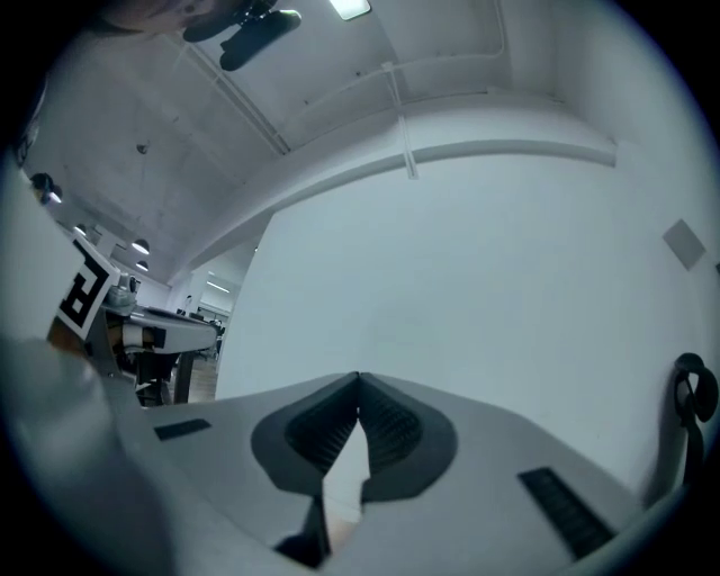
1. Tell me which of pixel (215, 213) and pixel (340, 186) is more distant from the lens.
pixel (215, 213)
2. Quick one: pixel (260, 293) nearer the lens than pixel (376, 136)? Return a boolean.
True
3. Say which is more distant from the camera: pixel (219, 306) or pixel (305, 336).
pixel (219, 306)
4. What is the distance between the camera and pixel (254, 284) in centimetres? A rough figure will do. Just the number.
86
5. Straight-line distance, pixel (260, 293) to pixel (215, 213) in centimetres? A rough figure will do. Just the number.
324
